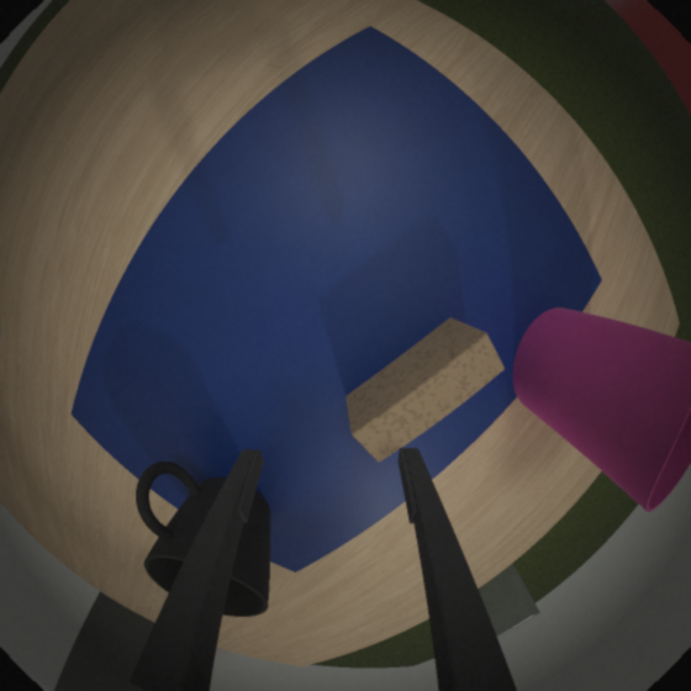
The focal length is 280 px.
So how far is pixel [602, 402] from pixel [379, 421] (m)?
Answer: 0.13 m
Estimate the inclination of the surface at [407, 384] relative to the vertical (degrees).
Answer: 0°
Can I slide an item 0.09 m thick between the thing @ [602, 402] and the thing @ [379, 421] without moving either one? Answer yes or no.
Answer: no
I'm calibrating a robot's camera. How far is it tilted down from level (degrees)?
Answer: 75°
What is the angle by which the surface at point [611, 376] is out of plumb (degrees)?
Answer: 0°
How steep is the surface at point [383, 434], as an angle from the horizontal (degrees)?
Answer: 0°
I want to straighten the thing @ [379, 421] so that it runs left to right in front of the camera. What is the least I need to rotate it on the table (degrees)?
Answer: 38°
